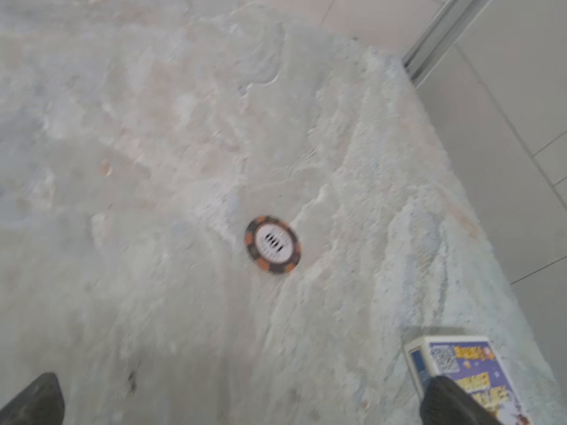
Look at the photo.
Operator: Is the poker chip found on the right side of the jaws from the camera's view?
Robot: yes
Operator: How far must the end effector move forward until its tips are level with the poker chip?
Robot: 13.8 cm
